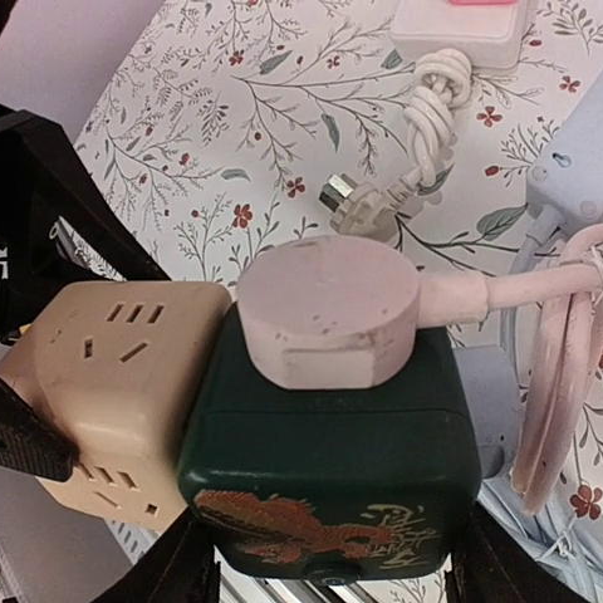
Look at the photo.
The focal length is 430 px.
Which side of the frame, right or left, would you cut away to lose the dark green socket cube at (x=320, y=486) while keeping the beige cube adapter?
Right.
Turn this photo 90° to the right: does the beige cube adapter end up below or above the dark green socket cube at (x=320, y=486)?
Above.
